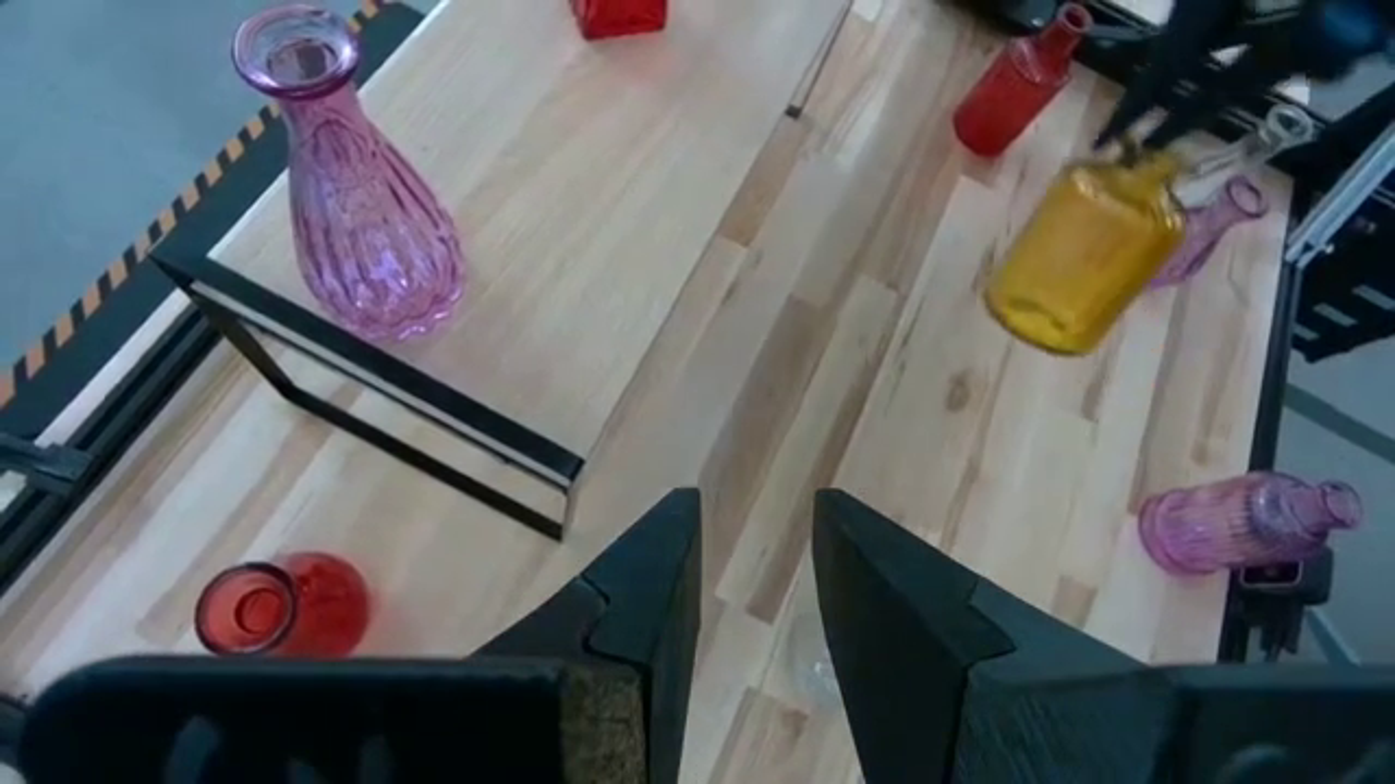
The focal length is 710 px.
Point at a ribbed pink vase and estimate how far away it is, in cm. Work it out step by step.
Position in the image: (1247, 521)
Edges: (1245, 476), (1256, 565)
Size in the image = √((1256 - 1245)² + (565 - 476)²) = 90 px
True size ≈ 6.1 cm
Distance from the camera = focal length × true size / size in the image = 710 × 6.1 / 90 = 48.1 cm
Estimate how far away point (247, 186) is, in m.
0.339
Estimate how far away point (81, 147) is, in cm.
131.4
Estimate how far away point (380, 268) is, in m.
0.289
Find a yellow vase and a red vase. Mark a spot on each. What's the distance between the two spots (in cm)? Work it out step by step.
Yellow vase: pixel (1097, 240), depth ≈ 30.6 cm
Red vase: pixel (1025, 77), depth ≈ 56.3 cm
Gap in the image plane ≈ 20.9 cm
Depth gap = 56.3 - 30.6 = 25.7 cm
Straight-line distance = √(gap in the image plane² + depth gap²) = √(20.9² + 25.7²) = 33.1 cm
